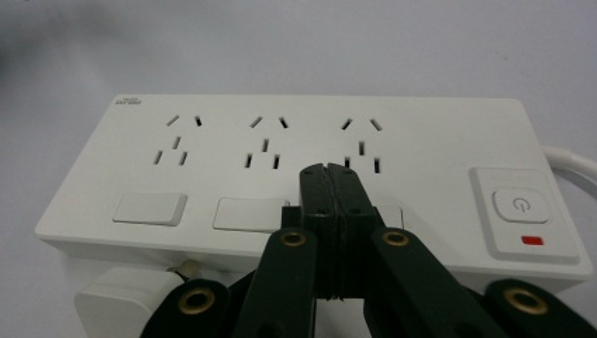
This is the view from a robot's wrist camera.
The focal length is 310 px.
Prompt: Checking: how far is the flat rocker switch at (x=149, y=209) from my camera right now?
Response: 125 millimeters

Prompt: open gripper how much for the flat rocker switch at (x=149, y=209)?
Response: 13 millimeters

